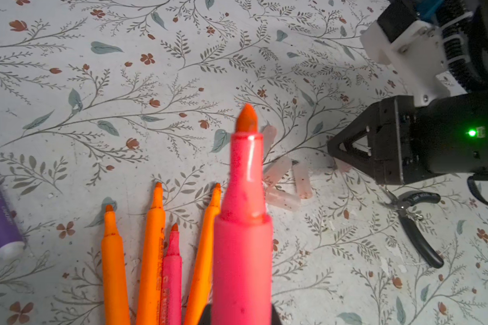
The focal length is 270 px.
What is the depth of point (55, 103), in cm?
24.4
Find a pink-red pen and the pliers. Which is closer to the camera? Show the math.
Pink-red pen: at (241, 312), depth ≈ 5.8 cm
Pliers: at (413, 198), depth ≈ 32.9 cm
Compare the depths: 5.8 < 32.9
Answer: pink-red pen
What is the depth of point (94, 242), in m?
0.203
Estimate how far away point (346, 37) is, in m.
0.475
